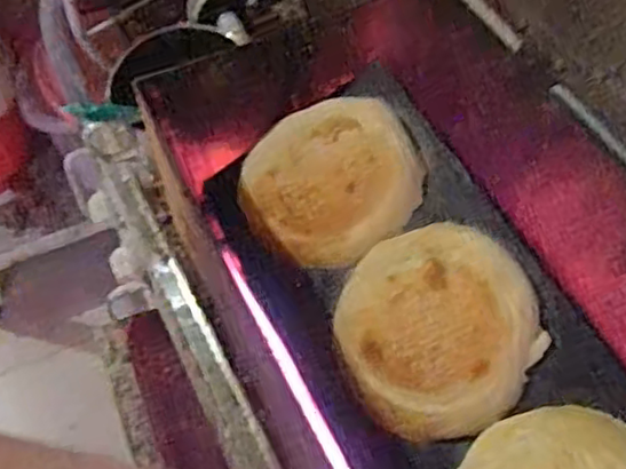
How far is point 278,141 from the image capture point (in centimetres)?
63.3

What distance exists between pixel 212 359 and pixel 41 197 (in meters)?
0.78

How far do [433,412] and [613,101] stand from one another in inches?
10.00

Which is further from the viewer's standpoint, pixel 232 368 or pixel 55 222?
pixel 55 222

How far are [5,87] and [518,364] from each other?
0.98 m

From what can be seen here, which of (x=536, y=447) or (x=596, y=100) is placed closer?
(x=536, y=447)

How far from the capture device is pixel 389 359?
0.51m

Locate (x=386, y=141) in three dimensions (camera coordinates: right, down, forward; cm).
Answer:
(5.7, -7.2, 58.7)

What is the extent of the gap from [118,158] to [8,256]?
652mm

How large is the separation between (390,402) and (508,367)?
0.265 ft

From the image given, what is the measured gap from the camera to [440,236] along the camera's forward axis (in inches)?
21.74

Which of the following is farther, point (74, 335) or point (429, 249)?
point (74, 335)

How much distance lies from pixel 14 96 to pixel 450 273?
2.934 feet

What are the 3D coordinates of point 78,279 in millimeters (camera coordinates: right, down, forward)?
(-421, 81, 1366)

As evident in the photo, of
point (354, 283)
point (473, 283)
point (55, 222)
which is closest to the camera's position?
point (473, 283)

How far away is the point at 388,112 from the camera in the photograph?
0.60 metres

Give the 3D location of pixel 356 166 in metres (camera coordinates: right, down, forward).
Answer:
(0.034, -0.052, 0.585)

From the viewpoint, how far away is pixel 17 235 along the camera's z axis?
52.28 inches

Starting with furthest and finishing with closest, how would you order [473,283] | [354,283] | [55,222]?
[55,222] → [354,283] → [473,283]

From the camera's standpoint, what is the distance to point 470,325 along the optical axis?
0.50 metres

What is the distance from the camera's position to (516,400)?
19.53 inches

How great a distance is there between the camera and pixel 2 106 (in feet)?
3.88

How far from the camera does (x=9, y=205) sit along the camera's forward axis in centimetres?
133.7
